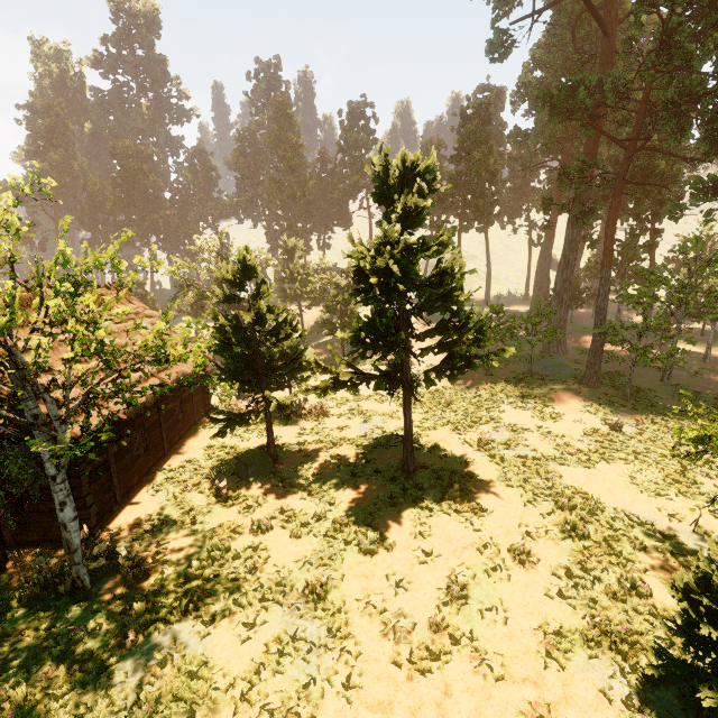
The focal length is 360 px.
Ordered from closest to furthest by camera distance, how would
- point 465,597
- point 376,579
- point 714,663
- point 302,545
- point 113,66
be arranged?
point 714,663 < point 465,597 < point 376,579 < point 302,545 < point 113,66

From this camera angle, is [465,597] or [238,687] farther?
[465,597]

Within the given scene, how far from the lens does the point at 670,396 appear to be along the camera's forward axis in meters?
22.1

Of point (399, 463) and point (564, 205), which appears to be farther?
point (564, 205)

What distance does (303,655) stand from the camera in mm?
7922

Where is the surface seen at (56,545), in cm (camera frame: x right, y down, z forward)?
(-953, 589, 1132)

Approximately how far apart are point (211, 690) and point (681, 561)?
1177cm

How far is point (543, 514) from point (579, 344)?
27.6 meters

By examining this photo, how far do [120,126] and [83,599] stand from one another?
299ft

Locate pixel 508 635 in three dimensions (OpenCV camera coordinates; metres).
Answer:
(3.34, 6.16, 8.00)

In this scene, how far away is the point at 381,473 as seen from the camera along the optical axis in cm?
1398

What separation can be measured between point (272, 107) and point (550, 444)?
66.3m

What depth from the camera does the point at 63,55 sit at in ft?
243

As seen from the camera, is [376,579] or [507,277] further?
[507,277]

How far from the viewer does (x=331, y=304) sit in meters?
35.5

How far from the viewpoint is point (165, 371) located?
57.5 ft

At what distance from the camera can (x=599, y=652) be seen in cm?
757

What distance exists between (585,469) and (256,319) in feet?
45.3

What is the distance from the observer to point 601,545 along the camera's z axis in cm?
1016

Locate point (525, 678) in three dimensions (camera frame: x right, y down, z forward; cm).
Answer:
(333, 637, 717)

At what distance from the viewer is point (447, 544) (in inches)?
419

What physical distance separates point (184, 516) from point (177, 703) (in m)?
6.21

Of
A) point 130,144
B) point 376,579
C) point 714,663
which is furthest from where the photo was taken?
point 130,144
